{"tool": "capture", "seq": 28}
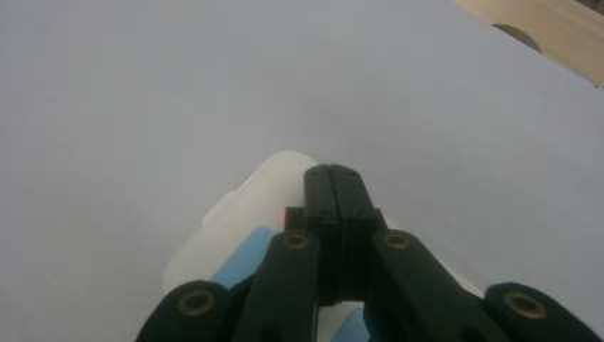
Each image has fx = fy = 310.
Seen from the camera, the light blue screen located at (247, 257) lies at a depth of 10.8 cm.
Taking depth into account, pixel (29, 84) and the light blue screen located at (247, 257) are 15.0 cm apart.
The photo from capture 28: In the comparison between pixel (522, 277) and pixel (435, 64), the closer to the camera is pixel (522, 277).
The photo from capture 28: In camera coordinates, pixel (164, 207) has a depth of 14.2 cm.
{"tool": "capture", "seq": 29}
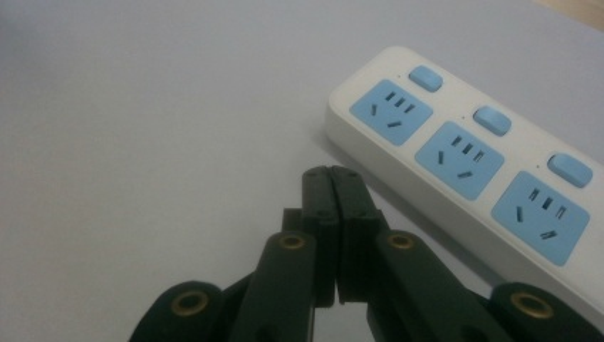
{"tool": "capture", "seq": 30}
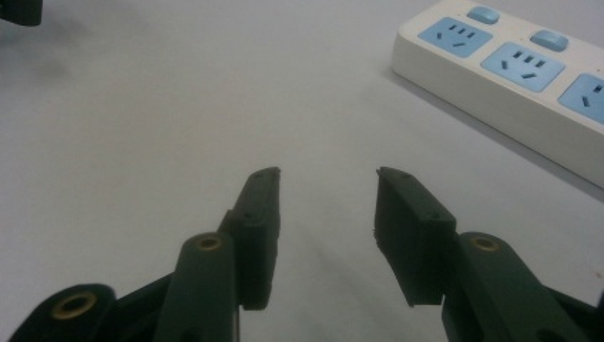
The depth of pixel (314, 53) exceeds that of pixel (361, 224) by 8.2 cm.
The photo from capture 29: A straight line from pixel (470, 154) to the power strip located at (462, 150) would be 0.4 cm long.
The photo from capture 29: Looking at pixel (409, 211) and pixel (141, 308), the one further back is pixel (409, 211).
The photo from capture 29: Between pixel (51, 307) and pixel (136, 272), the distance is 3.9 cm.
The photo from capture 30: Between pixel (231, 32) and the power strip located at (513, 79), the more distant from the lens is pixel (231, 32).
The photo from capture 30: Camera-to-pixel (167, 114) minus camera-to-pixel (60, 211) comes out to 3.9 cm.
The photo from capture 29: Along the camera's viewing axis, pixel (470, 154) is 15.5 cm out.
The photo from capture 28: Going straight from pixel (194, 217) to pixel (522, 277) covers 15.5 cm.
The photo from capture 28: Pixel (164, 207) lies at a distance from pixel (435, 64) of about 16.9 cm.
